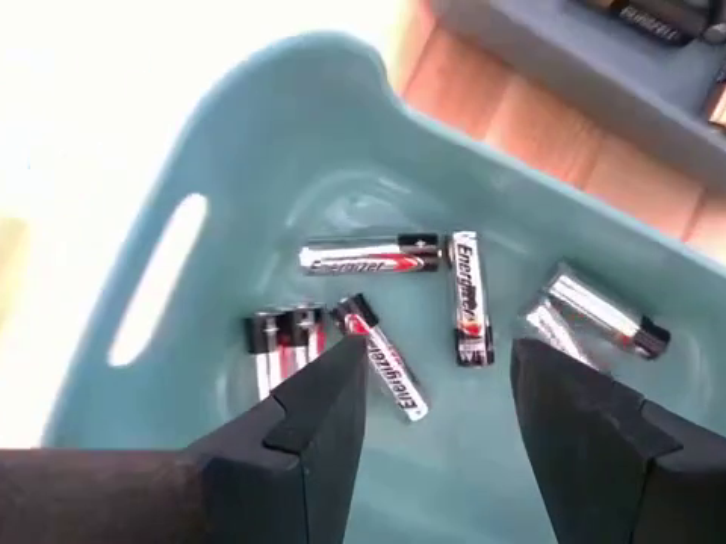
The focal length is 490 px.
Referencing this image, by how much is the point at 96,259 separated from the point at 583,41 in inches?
7.79

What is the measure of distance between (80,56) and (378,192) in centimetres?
11.9

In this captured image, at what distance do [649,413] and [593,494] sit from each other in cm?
1.4

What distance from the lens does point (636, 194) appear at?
182mm

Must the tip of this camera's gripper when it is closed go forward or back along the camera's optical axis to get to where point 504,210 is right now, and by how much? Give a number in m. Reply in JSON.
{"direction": "forward", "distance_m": 0.055}

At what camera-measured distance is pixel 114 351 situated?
126mm

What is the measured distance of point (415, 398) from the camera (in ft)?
0.595

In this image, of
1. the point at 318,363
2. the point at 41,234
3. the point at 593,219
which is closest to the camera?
the point at 318,363

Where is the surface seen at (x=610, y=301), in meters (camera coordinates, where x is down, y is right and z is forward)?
(0.011, 0.090, 0.172)

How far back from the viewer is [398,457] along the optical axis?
0.608ft

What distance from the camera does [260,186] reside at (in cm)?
15.1

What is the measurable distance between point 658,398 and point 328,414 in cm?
16.4

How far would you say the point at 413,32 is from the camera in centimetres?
18.1

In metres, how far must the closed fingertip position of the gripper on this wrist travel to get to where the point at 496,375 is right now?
0.084

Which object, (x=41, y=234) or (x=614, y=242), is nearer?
(x=614, y=242)

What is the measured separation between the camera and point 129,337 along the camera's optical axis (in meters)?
0.129

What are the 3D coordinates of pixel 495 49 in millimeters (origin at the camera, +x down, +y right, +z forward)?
(-79, 47, 171)

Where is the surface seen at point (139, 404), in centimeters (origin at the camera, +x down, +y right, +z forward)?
(3.8, -6.4, 14.5)

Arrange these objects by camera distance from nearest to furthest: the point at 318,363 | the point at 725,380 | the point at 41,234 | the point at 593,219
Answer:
the point at 318,363 < the point at 593,219 < the point at 725,380 < the point at 41,234

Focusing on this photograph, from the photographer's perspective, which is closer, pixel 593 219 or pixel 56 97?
pixel 593 219

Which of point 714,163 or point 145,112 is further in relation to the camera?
point 145,112

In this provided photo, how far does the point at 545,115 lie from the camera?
181mm

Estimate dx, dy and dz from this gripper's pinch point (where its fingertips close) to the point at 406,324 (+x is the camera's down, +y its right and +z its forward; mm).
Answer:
(-1, -2, 74)

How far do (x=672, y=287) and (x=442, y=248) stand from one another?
3.10 inches

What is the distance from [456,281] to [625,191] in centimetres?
7.7

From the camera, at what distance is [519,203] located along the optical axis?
15.5 centimetres

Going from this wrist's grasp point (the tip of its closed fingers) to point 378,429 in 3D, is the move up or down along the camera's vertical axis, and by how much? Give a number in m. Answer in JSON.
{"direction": "down", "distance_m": 0.040}
